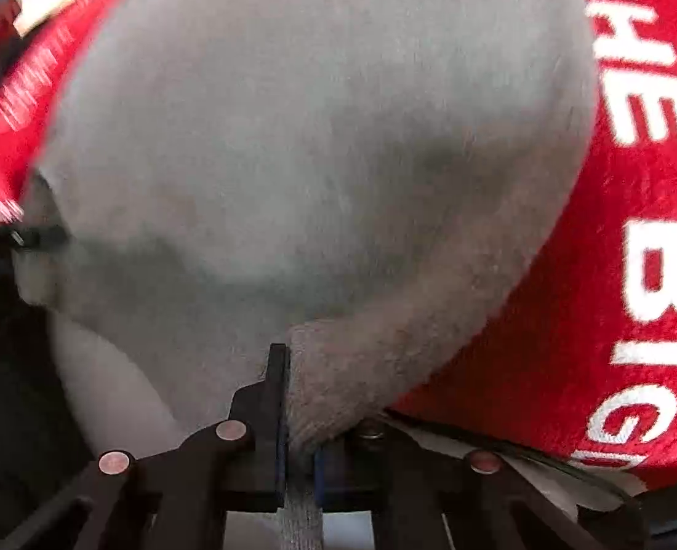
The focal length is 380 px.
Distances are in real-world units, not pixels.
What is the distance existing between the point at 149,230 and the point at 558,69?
21.1 centimetres

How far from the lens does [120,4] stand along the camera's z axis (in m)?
0.279

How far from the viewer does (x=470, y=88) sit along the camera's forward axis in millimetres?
115

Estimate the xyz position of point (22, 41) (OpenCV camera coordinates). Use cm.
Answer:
(-61.4, -46.7, 44.2)

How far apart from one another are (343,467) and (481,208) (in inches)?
3.33

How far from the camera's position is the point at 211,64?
0.178m

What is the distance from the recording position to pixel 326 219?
5.31 inches

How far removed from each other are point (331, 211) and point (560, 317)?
0.296 ft

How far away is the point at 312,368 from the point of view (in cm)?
9.9

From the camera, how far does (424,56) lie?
0.121 meters

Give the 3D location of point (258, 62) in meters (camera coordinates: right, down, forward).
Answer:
(-0.037, -0.105, 0.163)

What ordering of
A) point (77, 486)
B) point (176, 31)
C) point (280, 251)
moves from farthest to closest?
point (176, 31) > point (280, 251) > point (77, 486)

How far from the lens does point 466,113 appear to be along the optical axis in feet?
0.379

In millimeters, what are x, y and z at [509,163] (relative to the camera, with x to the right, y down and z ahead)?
(56, -35, 110)

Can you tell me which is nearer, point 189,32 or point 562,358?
point 562,358

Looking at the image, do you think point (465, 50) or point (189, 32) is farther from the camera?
point (189, 32)

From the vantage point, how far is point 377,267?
0.128 metres

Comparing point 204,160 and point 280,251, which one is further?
point 204,160

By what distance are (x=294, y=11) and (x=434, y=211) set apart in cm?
13.1

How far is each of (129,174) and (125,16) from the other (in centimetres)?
20.8

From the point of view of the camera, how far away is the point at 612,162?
101 mm

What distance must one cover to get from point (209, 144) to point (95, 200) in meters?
0.116

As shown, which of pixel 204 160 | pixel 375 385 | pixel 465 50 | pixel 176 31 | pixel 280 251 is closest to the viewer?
pixel 375 385
